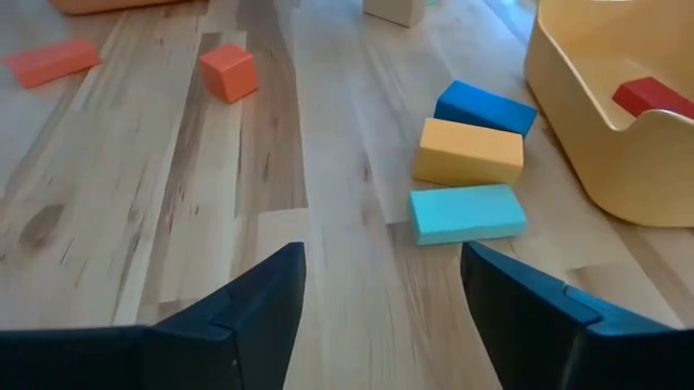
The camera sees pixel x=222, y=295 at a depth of 72 millimeters.
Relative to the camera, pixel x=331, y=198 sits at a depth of 219 millimeters.
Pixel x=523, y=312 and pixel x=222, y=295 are 62 millimeters apart.
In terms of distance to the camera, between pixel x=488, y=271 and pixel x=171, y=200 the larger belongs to pixel x=171, y=200.
